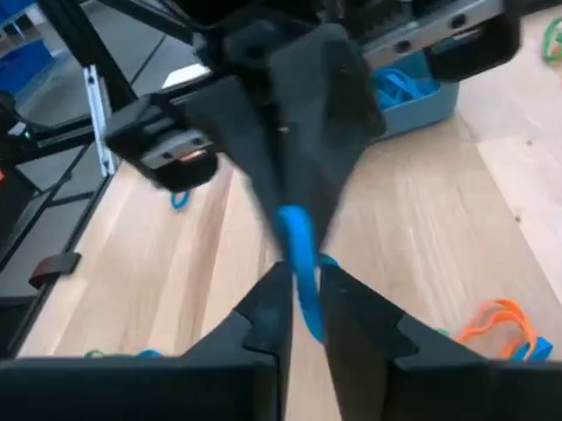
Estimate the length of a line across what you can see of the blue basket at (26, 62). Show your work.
True size ≈ 29.2 cm
Edge pixels: (6, 55), (29, 81)
Size in the image = √((29 − 6)² + (81 − 55)²) = 35 px
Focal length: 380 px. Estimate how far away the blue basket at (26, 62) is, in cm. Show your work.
Depth = focal length × true size / size in the image = 380 × 29.2 / 35 = 317.0 cm
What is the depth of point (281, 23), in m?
0.153
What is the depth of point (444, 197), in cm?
29.6
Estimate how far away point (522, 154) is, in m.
0.299
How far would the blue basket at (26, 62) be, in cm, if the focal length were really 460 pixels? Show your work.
Depth = focal length × true size / size in the image = 460 × 29.2 / 35 = 383.8 cm
